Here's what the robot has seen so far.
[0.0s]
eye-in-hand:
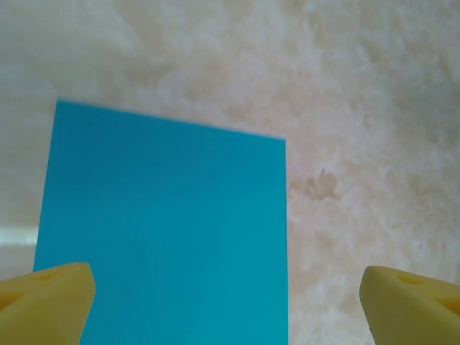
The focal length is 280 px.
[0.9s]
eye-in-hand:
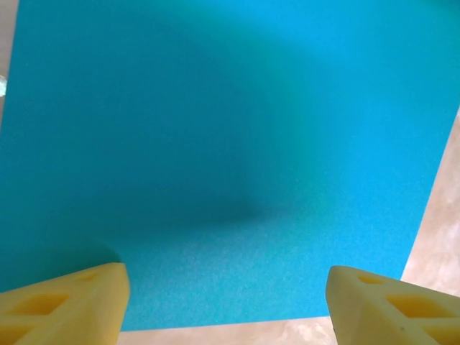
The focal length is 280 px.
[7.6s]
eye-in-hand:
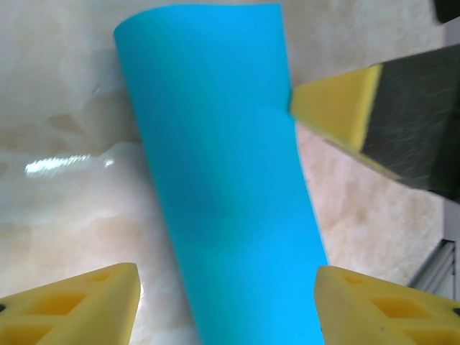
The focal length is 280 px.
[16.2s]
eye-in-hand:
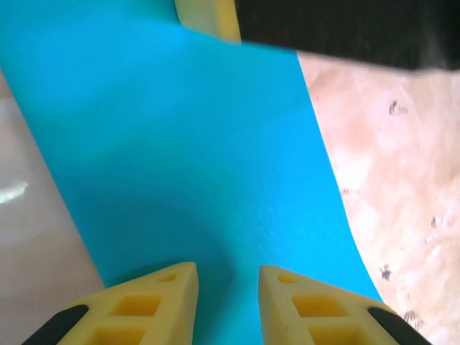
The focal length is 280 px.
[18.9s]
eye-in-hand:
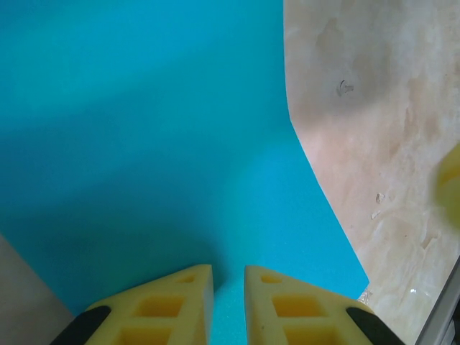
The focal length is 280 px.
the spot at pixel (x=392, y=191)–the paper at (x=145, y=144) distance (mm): 160
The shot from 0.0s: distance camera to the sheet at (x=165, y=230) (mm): 209
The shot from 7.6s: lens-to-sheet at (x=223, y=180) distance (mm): 124
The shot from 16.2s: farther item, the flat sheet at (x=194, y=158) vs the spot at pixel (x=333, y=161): spot at pixel (x=333, y=161)
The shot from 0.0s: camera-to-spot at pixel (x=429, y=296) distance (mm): 69
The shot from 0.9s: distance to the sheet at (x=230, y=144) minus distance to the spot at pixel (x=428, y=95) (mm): -37
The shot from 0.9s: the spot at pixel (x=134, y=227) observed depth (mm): 94
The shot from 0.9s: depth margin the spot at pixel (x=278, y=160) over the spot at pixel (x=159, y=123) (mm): 21
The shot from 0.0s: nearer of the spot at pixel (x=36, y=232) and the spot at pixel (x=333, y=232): spot at pixel (x=36, y=232)
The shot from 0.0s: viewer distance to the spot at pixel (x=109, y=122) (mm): 204
